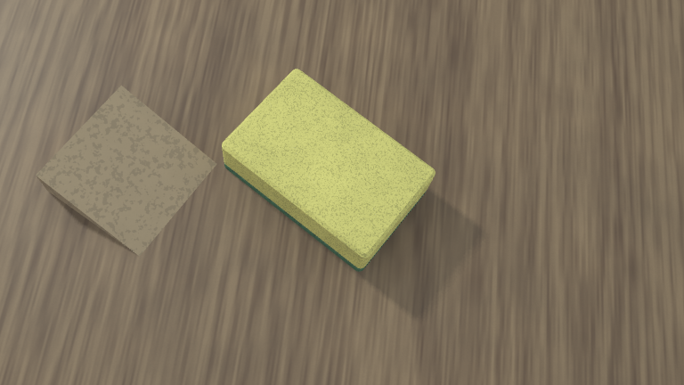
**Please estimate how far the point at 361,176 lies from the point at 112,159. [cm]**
15

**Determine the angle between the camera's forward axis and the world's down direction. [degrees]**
22

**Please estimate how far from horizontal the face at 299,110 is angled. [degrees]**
0

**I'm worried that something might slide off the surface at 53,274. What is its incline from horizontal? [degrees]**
0

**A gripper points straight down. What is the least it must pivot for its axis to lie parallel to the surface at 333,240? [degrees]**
1

